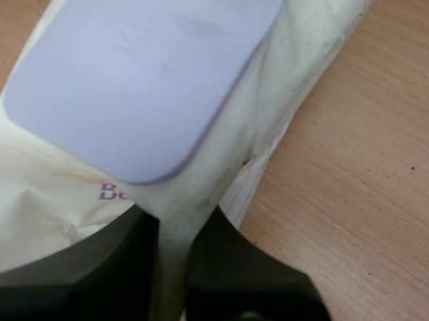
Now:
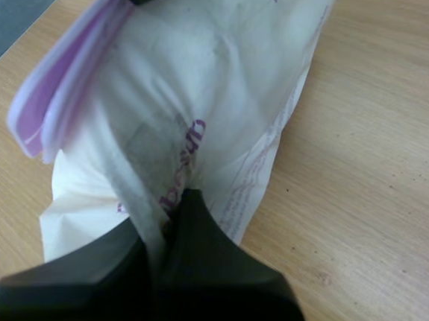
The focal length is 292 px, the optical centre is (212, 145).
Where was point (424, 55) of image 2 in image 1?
[410, 47]
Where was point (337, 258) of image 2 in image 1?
[302, 256]
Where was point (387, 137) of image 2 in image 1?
[365, 129]
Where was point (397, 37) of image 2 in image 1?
[385, 25]
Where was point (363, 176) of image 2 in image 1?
[337, 170]
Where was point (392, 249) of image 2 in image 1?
[360, 249]
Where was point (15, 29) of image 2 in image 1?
out of view
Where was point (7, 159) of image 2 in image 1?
out of view
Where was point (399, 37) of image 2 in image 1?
[387, 25]
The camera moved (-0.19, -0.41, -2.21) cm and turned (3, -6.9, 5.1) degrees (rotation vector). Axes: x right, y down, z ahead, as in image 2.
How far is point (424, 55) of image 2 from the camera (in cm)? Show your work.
Match in image 1: (410, 47)
Lens distortion: too large to triangulate
Depth by eye: about 17.7 cm
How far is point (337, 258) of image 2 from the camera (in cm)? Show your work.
Match in image 1: (302, 256)
Lens distortion: small
With the camera's turn undone = (302, 256) rotated by (-3, 6.9, -5.1) degrees = (356, 269)
Parallax in x = 356 - 337 = 19 px
Pixels from centre = 356 - 212 = 144 px
Depth = (focal length * move right - pixels from centre * move ahead) / parallax = (292 * (-0.19) - 144 * (-2.21)) / 19 = (-55.48 - (-318.24)) / 19 = 262.76 / 19 = 13.8 cm
